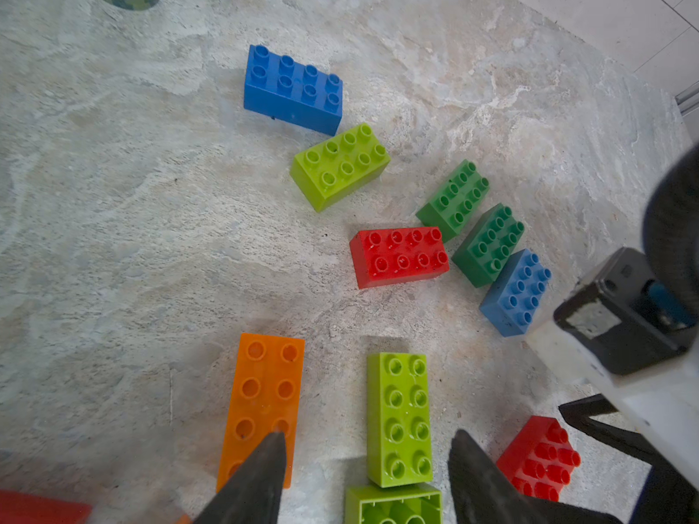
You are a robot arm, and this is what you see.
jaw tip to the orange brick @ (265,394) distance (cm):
6.1
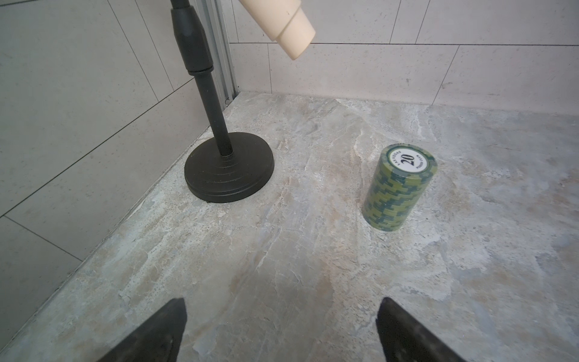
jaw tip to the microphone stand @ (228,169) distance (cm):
17.5
